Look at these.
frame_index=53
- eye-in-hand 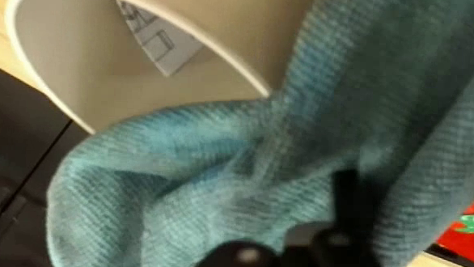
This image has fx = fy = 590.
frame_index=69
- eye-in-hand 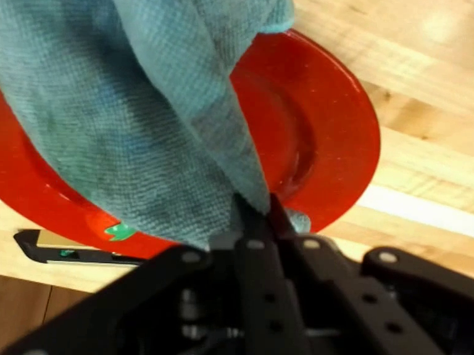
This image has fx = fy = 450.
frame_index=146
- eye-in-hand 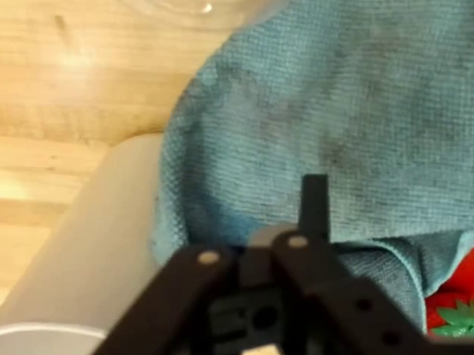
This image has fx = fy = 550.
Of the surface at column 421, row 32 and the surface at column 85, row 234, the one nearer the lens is the surface at column 421, row 32.
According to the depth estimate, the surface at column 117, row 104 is 29.7 centimetres from the camera.
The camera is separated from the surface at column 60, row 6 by 25.9 centimetres.
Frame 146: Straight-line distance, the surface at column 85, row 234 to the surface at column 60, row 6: 10.2 centimetres.
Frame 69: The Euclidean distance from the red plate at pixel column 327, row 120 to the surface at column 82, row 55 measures 14.7 centimetres.
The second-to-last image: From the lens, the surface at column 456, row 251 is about 41.1 centimetres away.
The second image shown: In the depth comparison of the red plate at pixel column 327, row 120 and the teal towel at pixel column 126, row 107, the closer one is the teal towel.
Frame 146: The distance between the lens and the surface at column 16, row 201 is 37.6 centimetres.
